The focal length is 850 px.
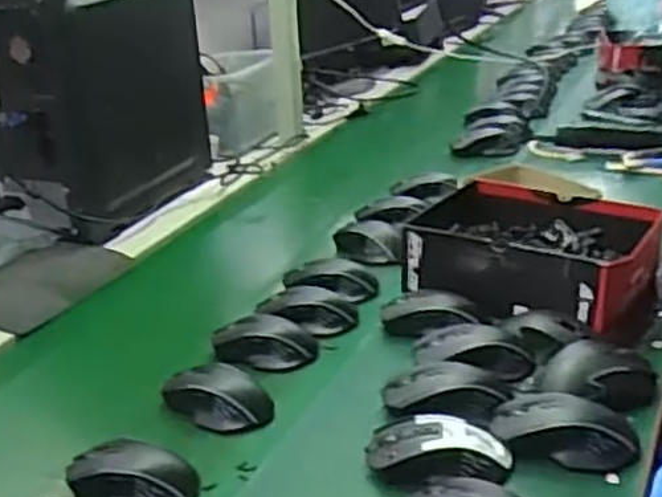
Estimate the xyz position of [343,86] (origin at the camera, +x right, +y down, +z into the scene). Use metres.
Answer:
(0.025, -0.362, 1.943)

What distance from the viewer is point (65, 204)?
3.897ft

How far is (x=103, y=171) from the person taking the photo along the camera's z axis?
1194 millimetres

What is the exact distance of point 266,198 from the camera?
4.645 ft

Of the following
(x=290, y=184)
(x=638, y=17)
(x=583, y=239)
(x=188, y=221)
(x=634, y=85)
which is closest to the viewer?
(x=583, y=239)

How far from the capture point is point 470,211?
108.7 centimetres

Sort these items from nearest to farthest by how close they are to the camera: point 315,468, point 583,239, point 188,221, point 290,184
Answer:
point 315,468 → point 583,239 → point 188,221 → point 290,184

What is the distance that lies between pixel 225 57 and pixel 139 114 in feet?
1.73

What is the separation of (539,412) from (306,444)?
0.670ft

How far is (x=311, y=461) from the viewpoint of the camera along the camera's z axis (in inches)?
29.23

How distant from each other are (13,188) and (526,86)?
3.620ft

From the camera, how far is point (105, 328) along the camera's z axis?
1.04 m

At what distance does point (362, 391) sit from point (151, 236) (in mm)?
522

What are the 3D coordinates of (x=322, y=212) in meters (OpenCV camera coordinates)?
(-0.016, -0.060, 1.441)

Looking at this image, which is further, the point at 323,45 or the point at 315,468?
the point at 323,45

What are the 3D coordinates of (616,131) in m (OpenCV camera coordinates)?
(0.480, -0.196, 1.516)

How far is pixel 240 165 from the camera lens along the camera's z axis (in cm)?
147.4

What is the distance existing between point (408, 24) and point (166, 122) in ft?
3.28

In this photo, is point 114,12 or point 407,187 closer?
point 114,12

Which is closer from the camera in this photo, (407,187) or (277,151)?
(407,187)

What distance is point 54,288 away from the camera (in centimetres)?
113.8

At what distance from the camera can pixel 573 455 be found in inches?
28.42

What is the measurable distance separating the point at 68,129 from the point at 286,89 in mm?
533
